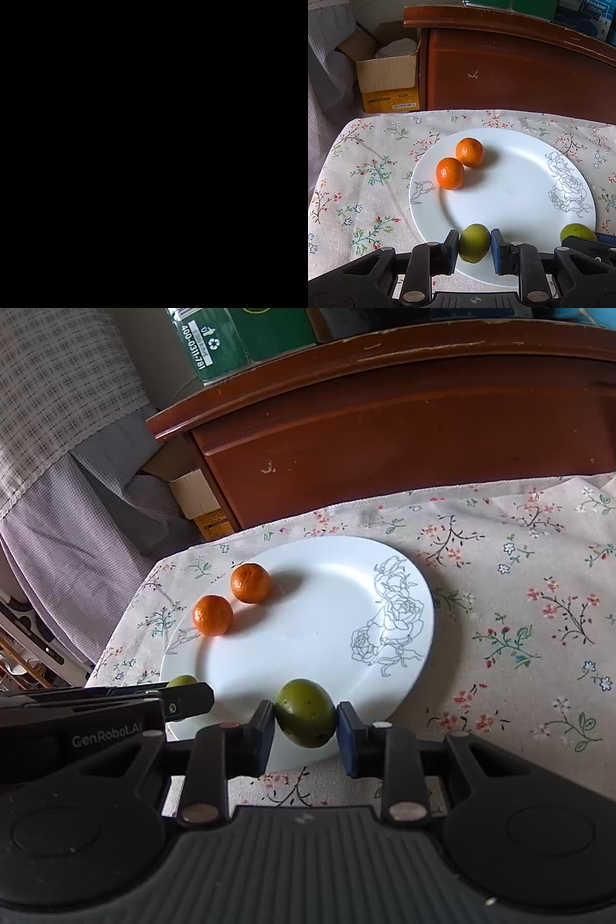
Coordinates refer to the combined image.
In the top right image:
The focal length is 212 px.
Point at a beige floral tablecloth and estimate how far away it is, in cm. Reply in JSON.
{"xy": [363, 169], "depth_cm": 22.6}
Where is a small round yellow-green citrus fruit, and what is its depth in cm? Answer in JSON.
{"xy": [474, 243], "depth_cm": 14.3}
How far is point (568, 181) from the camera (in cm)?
24.6
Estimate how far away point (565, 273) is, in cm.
7.5
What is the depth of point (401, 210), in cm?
20.5
